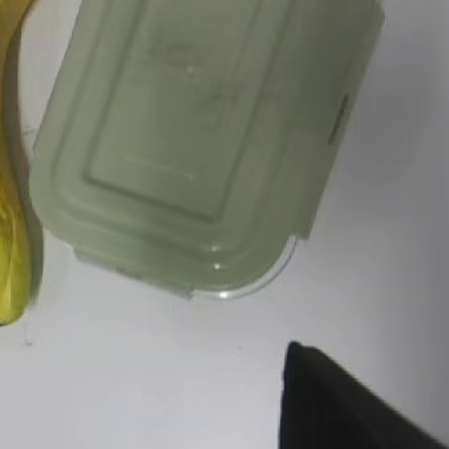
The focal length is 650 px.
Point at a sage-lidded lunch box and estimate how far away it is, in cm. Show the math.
Position in the image: (213, 117)
Opposite edges: (63, 56), (338, 148)
Size in the image = √((338 − 63)² + (148 − 56)²) = 290 px
Physical size ≈ 10.6 cm
Depth = focal length × physical size / size in the image = 650 × 10.6 / 290 = 23.8 cm
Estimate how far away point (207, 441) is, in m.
0.280
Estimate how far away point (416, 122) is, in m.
0.265
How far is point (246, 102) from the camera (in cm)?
22.5
